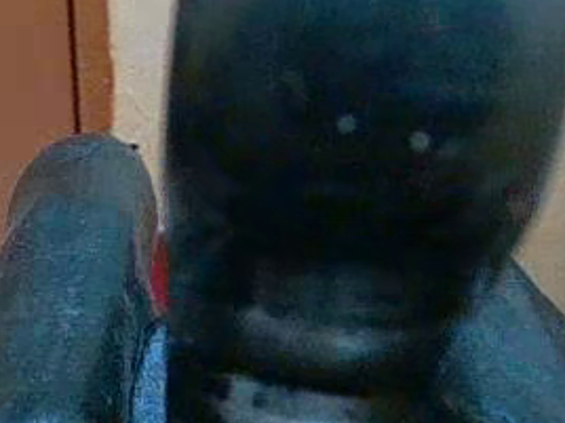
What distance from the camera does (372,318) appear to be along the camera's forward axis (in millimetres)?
64

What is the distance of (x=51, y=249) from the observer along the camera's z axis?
0.221ft

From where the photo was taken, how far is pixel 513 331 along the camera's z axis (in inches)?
2.72

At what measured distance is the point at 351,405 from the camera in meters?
0.07

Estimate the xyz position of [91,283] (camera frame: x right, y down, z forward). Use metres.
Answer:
(-0.015, 0.005, 0.065)

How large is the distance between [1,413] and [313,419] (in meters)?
0.02

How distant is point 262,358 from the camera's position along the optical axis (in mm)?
66

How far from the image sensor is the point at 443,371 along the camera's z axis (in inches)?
2.62

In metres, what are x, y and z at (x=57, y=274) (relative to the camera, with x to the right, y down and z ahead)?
(-0.017, 0.005, 0.065)

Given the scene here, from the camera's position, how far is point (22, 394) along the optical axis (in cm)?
5.9

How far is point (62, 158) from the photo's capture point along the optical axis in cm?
8.2

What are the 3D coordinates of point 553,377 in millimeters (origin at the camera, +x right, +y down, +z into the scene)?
(19, 12, 67)

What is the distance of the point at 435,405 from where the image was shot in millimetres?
66

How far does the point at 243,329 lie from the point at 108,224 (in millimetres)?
15
